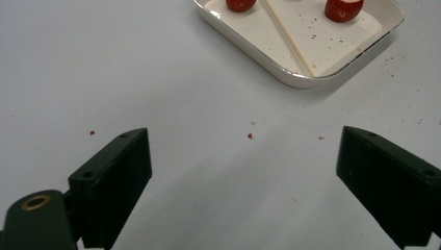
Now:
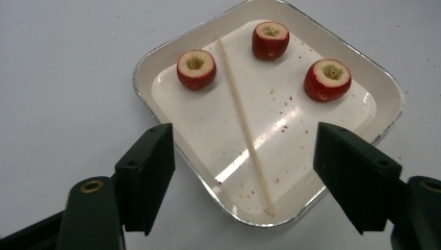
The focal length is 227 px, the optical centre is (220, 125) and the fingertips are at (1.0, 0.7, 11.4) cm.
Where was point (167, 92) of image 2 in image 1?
[219, 11]
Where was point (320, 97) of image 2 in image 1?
[340, 14]
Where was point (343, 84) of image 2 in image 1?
[358, 1]
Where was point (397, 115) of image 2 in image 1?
[400, 21]
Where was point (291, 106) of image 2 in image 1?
[317, 24]
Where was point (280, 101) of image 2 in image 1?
[307, 21]
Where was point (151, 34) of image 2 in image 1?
out of view
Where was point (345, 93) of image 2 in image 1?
[359, 12]
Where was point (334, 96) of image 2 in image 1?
[351, 13]
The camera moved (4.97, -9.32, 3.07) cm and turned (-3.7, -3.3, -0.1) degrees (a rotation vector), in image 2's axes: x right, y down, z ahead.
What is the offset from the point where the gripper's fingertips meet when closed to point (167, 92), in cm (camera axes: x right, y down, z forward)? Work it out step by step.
In image 1: (219, 11)
Lens distortion: small
Corrected for the turn = (219, 11) rotated by (3.7, 3.3, 0.1) degrees = (233, -8)
Shift in y = -8 − 92 = -100 px
Pixels from centre = -8 − 125 = -133 px
Depth = (focal length × move down − pixels from centre × move ahead) ÷ shift = (227 × (-9.32) − (-133) × 3.07) ÷ (-100) = (-2115.64 − (-408.31)) ÷ (-100) = -1707.33 ÷ (-100) = 17.1 cm
Right of the camera = (x − centre x) × depth ÷ focal length = (167 − 220) × 17.1 ÷ 227 = -4.0 cm
Down from the camera = (y − centre y) × depth ÷ focal length = (92 − 125) × 17.1 ÷ 227 = -2.5 cm
From the fingertips = (right, down, depth) − fingertips = (-4.0, -2.5, 17.1) − (1.0, 0.7, 11.4) = (-5.0, -3.2, 5.7) cm
Between the fingers? no
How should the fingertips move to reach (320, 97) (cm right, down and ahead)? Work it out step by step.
In image 1: (340, 14)
Lens distortion: small
Corrected for the turn = (340, 14) rotated by (3.7, 3.3, 0.1) degrees = (362, -9)
Shift in y = -9 − 97 = -106 px
Pixels from centre = -9 − 125 = -134 px
Depth = (focal length × move down − pixels from centre × move ahead) ÷ shift = (227 × (-9.32) − (-134) × 3.07) ÷ (-106) = (-2115.64 − (-411.38)) ÷ (-106) = -1704.26 ÷ (-106) = 16.1 cm
Right of the camera = (x − centre x) × depth ÷ focal length = (320 − 220) × 16.1 ÷ 227 = 7.1 cm
Down from the camera = (y − centre y) × depth ÷ focal length = (97 − 125) × 16.1 ÷ 227 = -2.0 cm
From the fingertips = (right, down, depth) − fingertips = (7.1, -2.0, 16.1) − (1.0, 0.7, 11.4) = (6.1, -2.7, 4.7) cm
Between the fingers? no
